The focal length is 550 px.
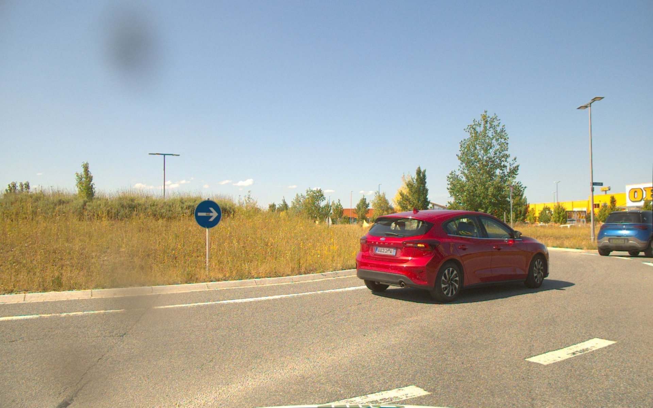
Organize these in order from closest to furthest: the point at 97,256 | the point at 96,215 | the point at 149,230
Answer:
1. the point at 97,256
2. the point at 149,230
3. the point at 96,215

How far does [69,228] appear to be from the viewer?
46.6 feet

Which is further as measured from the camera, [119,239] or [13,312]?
[119,239]

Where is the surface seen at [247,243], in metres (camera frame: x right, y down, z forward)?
(-2.25, 1.10, 14.57)

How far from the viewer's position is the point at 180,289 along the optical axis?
10.0 metres

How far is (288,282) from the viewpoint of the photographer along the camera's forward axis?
11164 millimetres

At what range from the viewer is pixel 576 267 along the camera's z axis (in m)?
14.5

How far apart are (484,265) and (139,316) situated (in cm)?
562

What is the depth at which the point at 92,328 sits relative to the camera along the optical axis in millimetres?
6909

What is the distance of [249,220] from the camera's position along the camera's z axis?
61.2 ft

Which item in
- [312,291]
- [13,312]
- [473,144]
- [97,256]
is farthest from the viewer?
[473,144]

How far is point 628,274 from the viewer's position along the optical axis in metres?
12.9

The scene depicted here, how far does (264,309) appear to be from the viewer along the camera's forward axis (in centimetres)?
823

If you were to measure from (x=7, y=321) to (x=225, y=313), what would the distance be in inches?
114

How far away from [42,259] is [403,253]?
8210 mm

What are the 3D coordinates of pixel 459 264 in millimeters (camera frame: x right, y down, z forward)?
(2091, 999, 8992)

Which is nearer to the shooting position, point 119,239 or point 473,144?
point 119,239

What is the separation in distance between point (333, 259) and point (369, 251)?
4.51 meters

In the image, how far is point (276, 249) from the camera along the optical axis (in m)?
14.5

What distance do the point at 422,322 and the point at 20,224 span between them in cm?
1130

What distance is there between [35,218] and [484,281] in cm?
1222

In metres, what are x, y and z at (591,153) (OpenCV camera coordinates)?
(12.97, -2.23, 27.46)

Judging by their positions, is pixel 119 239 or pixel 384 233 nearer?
pixel 384 233
